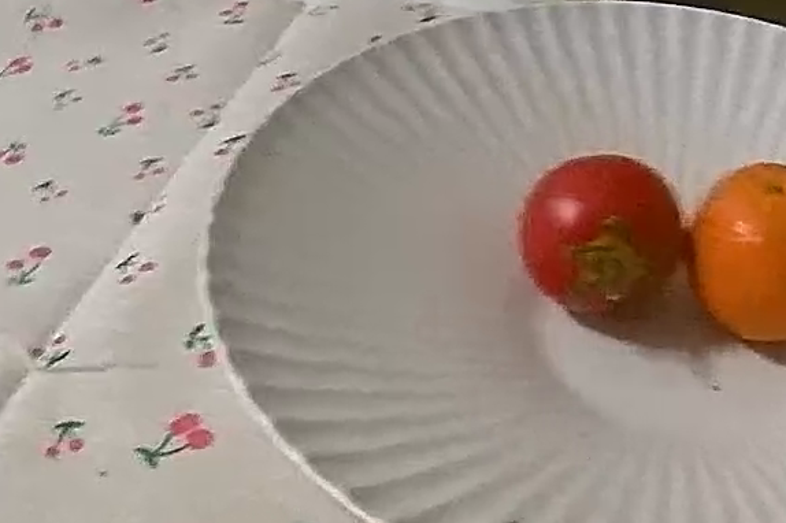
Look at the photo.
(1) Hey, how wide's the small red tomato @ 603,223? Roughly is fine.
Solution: 37 millimetres
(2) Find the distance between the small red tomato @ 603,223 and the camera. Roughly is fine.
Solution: 214 millimetres
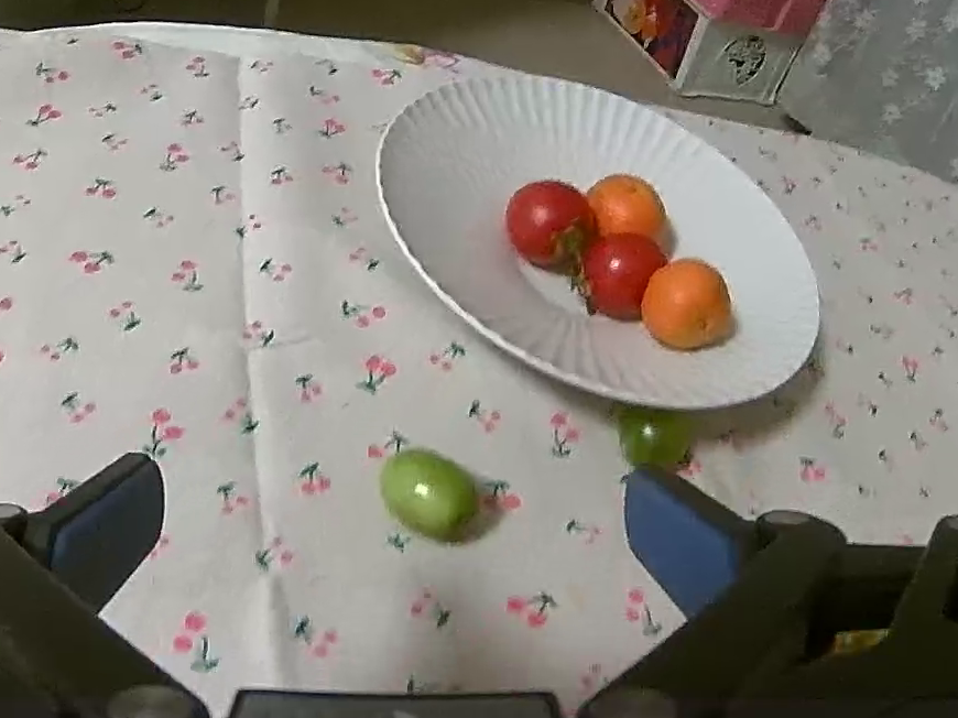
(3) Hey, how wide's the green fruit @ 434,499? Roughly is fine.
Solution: 34 millimetres
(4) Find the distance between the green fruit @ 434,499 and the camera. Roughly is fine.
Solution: 257 millimetres
